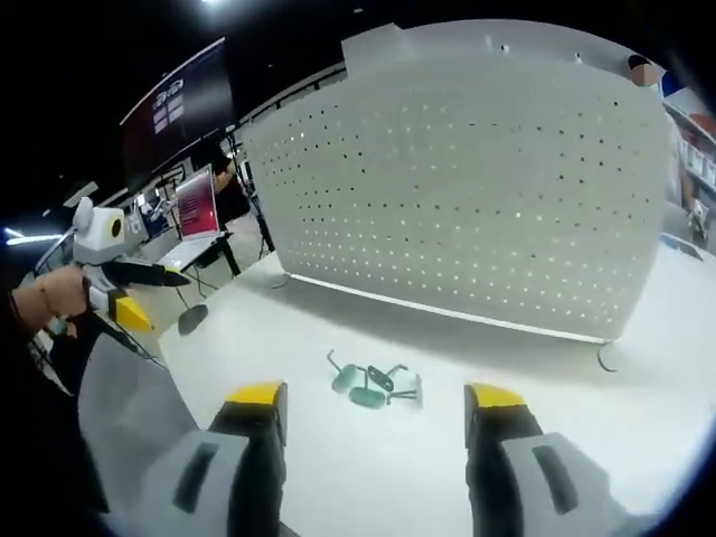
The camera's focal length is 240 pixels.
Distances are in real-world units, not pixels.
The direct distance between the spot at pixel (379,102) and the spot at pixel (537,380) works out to 40.9 centimeters.
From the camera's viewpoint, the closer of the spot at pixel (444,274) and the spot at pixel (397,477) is the spot at pixel (397,477).
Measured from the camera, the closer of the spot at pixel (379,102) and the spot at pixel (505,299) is the spot at pixel (379,102).
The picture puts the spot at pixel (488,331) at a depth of 32.3 centimeters.
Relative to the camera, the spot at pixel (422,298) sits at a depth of 38.1 centimeters.
